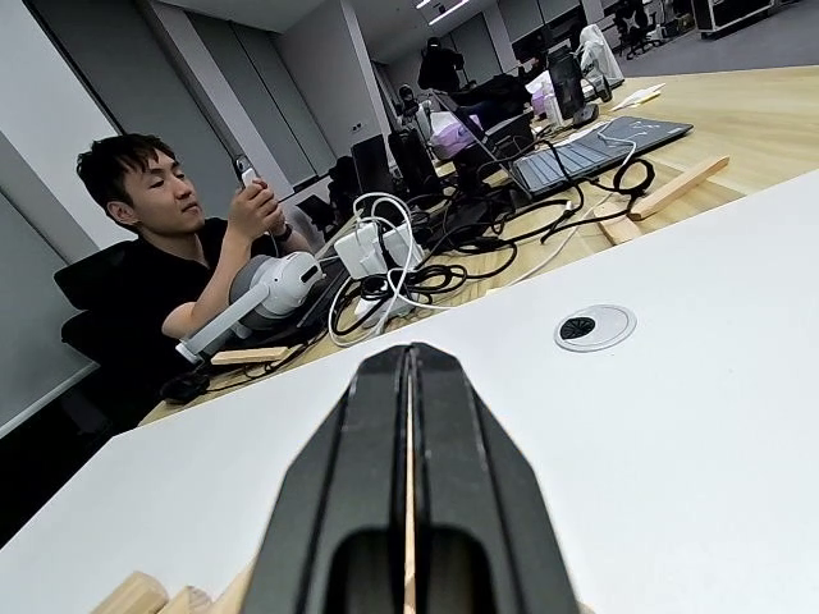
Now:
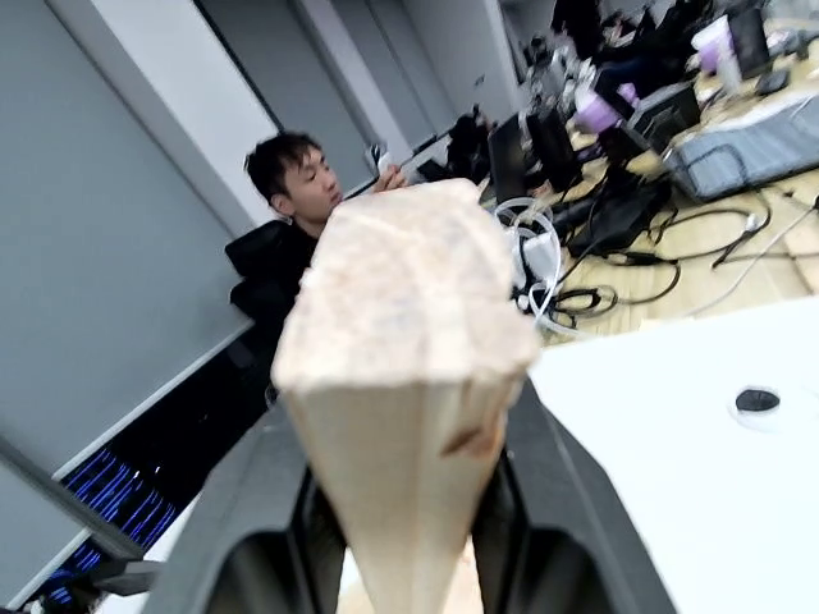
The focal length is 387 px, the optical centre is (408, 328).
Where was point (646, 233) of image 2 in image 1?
[491, 227]
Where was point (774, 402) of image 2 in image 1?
[591, 326]
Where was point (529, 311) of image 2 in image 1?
[390, 293]
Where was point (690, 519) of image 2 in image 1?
[525, 438]
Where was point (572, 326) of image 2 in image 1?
[429, 303]
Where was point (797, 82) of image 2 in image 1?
[603, 115]
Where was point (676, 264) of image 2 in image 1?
[513, 244]
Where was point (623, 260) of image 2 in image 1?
[472, 248]
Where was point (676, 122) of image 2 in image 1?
[515, 148]
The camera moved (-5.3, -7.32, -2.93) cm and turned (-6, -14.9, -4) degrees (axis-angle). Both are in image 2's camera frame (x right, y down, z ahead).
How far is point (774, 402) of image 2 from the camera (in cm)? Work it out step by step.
Same point in image 1: (591, 326)
Lens distortion: small
Without the rotation = (591, 326) rotated by (6, 14.9, 4) degrees = (738, 300)
Shift in y = 300 - 402 = -102 px
Pixels from centre = 300 - 328 = -28 px
Depth = (focal length * move down - pixels from centre * move ahead) / shift = (387 * (-7.32) - (-28) * (-2.93)) / (-102) = (-2832.84 - 82.04) / (-102) = -2914.88 / (-102) = 28.6 cm
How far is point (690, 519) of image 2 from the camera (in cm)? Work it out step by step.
Same point in image 1: (525, 438)
Lens distortion: small
Without the rotation = (525, 438) rotated by (6, 14.9, 4) degrees = (634, 418)
Shift in y = 418 - 519 = -101 px
Pixels from centre = 418 - 328 = 90 px
Depth = (focal length * move down - pixels from centre * move ahead) / shift = (387 * (-7.32) - 90 * (-2.93)) / (-101) = (-2832.84 - (-263.7)) / (-101) = -2569.14 / (-101) = 25.4 cm
